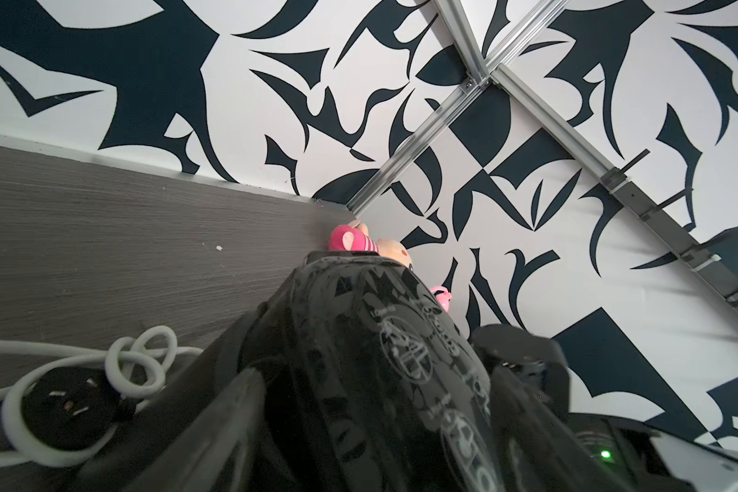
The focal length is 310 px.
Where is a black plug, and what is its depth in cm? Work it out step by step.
Position in the image: (71, 405)
Opposite edges: (42, 376), (101, 436)
Apparent size = √((101 − 42)² + (436 − 376)²) = 84 px
True size ≈ 5.2 cm
Depth = focal length × true size / apparent size = 310 × 5.2 / 84 = 19.2 cm
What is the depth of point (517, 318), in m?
0.640
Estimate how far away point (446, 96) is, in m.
0.721
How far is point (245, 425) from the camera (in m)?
0.081
